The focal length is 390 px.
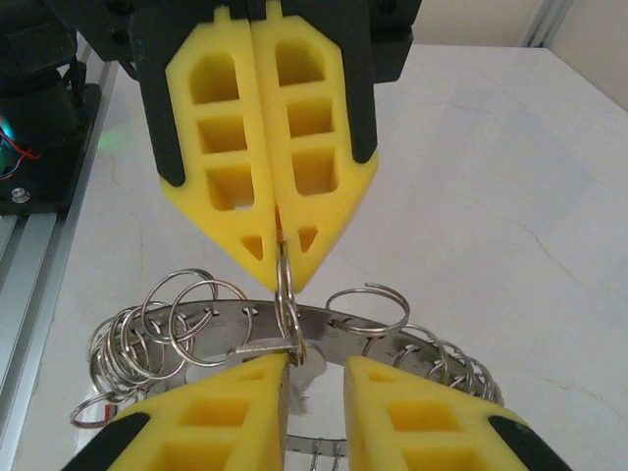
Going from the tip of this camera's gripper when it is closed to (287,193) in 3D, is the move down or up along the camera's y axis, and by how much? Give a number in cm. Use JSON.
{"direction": "up", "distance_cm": 4.3}

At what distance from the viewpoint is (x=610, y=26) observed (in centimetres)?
60.5

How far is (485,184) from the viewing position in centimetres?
40.9

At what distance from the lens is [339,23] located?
0.085m

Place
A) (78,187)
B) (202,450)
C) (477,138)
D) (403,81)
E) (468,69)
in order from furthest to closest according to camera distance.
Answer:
(468,69) → (403,81) → (477,138) → (78,187) → (202,450)

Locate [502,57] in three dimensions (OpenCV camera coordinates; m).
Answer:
(0.316, -0.295, 0.632)

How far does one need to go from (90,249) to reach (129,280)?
4.6 centimetres

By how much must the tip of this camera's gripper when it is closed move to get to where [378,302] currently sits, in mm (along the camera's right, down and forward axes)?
(50, 19, 207)

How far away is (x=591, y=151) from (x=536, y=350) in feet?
1.052

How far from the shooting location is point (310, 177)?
0.317 feet

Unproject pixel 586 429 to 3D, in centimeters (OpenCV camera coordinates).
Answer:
(18.2, 12.8, 25.3)

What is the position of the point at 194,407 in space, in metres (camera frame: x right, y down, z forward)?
(-0.021, 0.031, 0.070)

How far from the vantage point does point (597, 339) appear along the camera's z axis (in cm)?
29.9

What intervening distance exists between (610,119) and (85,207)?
2.169ft

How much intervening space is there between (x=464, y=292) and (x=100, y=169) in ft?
1.150

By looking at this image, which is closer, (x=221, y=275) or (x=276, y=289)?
(x=276, y=289)

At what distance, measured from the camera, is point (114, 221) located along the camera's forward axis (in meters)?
0.328

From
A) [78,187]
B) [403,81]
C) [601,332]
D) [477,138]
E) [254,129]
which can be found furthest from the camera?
[403,81]

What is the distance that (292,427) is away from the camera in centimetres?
23.7

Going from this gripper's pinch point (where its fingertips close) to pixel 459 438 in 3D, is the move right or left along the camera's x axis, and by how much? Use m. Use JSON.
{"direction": "right", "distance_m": 0.021}

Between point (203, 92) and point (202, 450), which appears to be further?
point (203, 92)

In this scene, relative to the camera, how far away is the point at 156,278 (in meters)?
0.296

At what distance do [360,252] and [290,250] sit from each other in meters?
0.245

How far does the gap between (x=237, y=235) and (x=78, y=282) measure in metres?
0.255

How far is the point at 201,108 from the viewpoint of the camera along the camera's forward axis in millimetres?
85

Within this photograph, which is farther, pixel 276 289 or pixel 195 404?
pixel 276 289

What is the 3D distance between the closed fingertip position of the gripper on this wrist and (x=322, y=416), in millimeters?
169
